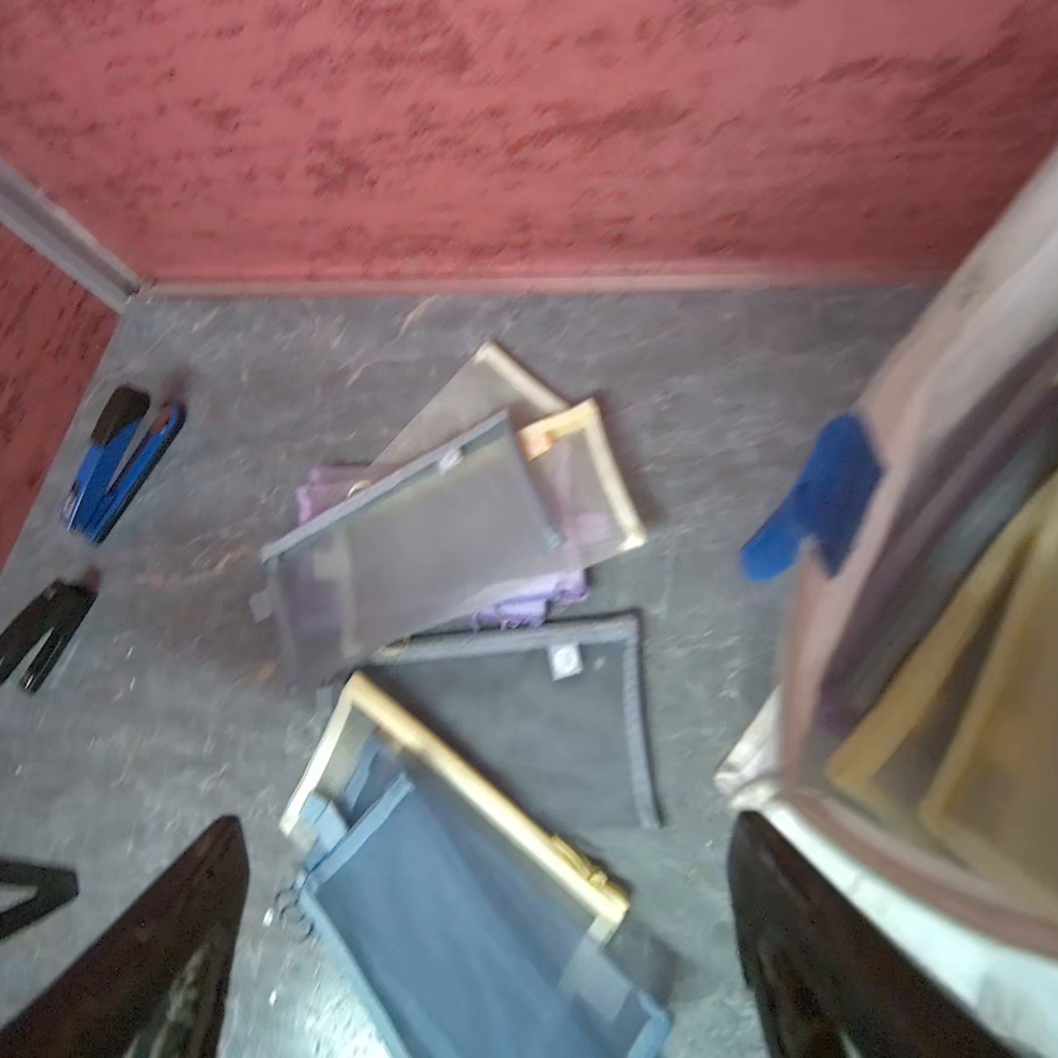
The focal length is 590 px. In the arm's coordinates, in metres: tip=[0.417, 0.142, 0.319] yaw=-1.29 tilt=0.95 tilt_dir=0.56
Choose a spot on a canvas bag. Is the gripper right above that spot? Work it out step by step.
Canvas bag: pixel (1014, 274)
Going straight down, the gripper lands at: (661, 831)
Offset right in the picture ≈ 0.145 m
Offset up in the picture ≈ 0.152 m
Picture right, in the arm's axes = (cos(yaw), sin(yaw)) = (cos(-1.29), sin(-1.29)) = (0.277, -0.961)
Picture up, in the arm's axes = (-sin(yaw), cos(yaw)) = (0.961, 0.277)
Move = offset right · picture right + offset up · picture up = 0.145 · (0.277, -0.961) + 0.152 · (0.961, 0.277) = (0.186, -0.097) m
Goal = tip + move = (0.417, 0.142) + (0.186, -0.097) = (0.603, 0.045) m
Distance to move = √(0.186² + (-0.097)²) = 0.210 m
Lined up (within 0.02 m)? 0.210 ≥ 0.02, so no
